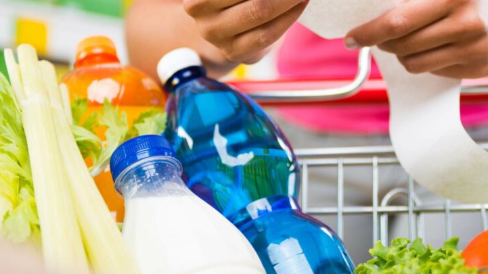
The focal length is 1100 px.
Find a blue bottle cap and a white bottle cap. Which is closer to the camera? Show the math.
Blue bottle cap: at (139, 152), depth ≈ 69.5 cm
White bottle cap: at (176, 62), depth ≈ 82.5 cm
Comparison: 69.5 < 82.5
Closer to the camera: blue bottle cap
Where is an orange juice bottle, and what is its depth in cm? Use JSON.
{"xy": [114, 89], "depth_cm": 85.7}
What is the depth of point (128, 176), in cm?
69.6
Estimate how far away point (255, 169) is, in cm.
78.5
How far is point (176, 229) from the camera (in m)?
0.659
